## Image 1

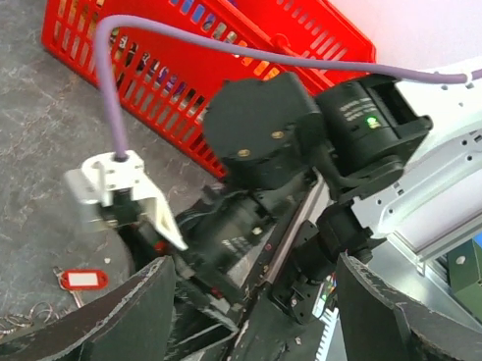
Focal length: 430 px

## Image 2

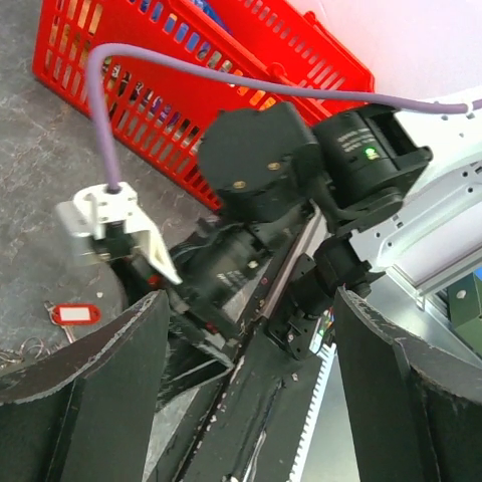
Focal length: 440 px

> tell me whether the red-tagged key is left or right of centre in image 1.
left
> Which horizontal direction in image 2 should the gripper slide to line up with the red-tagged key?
left
